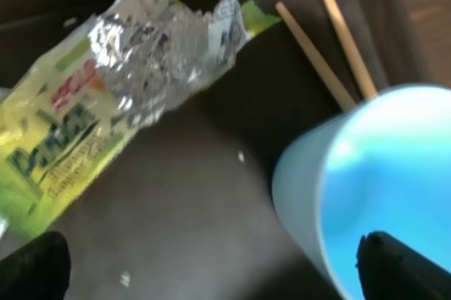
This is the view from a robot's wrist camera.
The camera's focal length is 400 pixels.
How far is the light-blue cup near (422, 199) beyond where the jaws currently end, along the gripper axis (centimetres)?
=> 5.9 cm.
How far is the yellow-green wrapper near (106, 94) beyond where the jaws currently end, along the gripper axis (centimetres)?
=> 9.4 cm.
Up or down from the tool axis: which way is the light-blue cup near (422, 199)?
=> Down.
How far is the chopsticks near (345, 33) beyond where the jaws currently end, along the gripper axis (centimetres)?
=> 13.7 cm.
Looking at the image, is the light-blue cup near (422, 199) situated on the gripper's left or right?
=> Right.
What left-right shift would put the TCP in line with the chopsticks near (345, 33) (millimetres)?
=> Right by 68 mm.
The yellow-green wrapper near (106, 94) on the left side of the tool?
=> Yes.
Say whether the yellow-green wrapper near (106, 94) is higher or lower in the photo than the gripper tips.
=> Higher.
